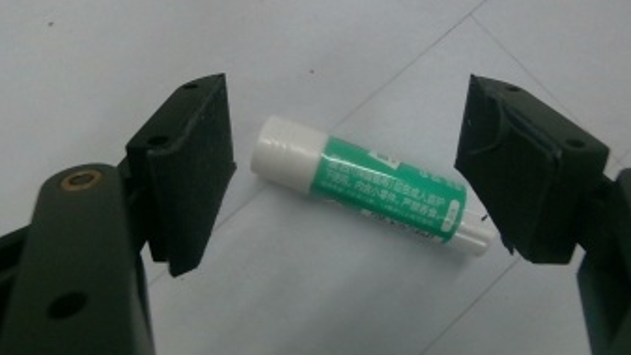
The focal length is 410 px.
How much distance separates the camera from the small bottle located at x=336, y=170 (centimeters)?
~15.1 cm
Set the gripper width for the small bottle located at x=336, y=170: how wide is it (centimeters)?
~2.4 cm
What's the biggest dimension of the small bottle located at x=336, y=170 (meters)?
~0.086 m
